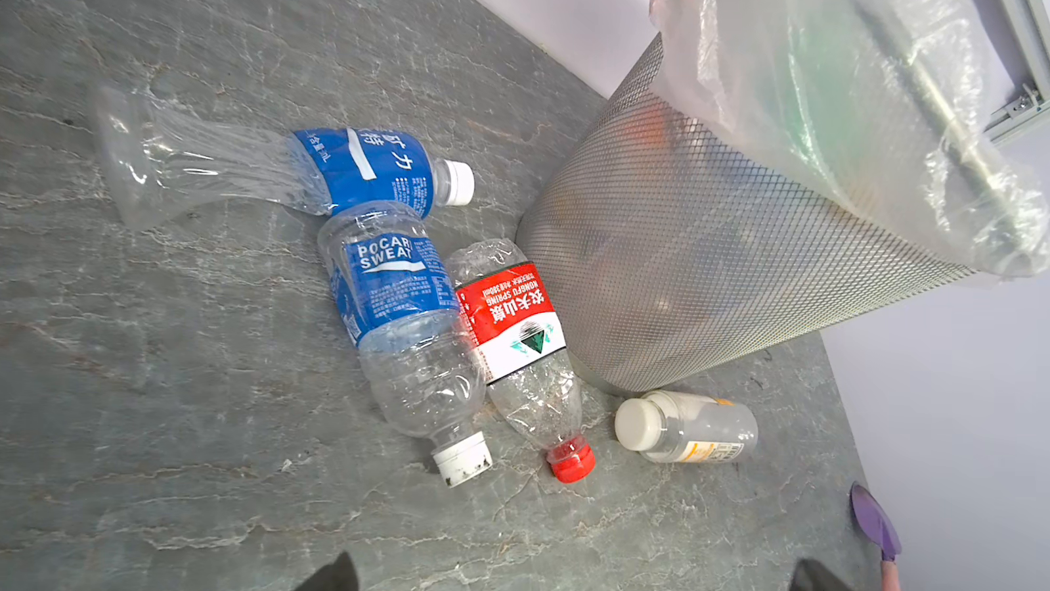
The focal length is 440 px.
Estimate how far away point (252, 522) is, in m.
0.22
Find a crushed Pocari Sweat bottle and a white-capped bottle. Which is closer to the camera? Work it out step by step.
Crushed Pocari Sweat bottle: at (389, 277), depth ≈ 25.1 cm
White-capped bottle: at (681, 428), depth ≈ 36.9 cm
Compare the depths: 25.1 < 36.9
Closer: crushed Pocari Sweat bottle
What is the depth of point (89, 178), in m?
0.23
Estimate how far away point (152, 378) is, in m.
0.22
